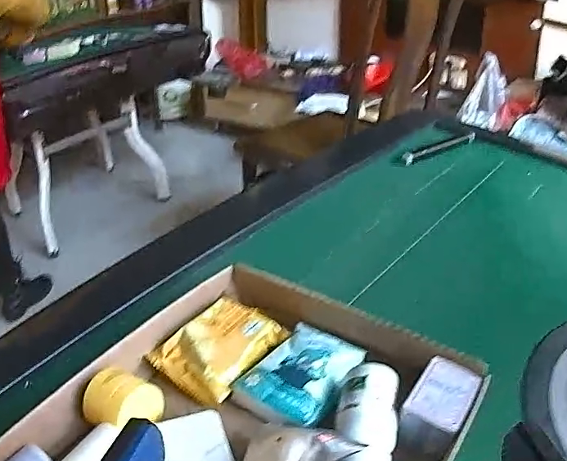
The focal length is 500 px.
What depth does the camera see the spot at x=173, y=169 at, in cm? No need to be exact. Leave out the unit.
247
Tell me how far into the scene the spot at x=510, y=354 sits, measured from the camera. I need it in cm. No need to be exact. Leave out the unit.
33
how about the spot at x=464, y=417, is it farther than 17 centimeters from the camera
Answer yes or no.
yes
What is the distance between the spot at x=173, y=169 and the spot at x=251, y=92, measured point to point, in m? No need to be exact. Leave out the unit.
0.59
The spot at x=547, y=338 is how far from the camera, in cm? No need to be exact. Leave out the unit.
34
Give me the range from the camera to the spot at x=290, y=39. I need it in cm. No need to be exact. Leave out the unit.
285
